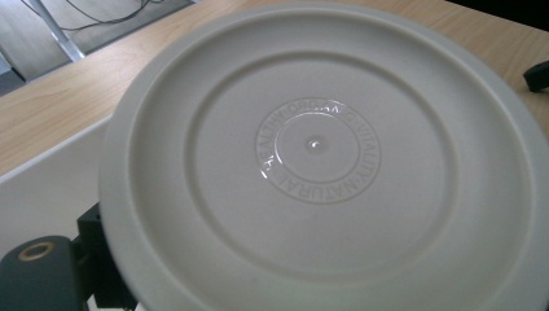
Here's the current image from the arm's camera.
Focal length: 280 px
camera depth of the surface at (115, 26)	1.61 m.
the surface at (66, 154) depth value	0.14 m.
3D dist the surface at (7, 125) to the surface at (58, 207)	0.21 m.
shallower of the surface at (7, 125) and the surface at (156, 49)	The surface at (7, 125).
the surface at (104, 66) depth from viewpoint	0.33 m.
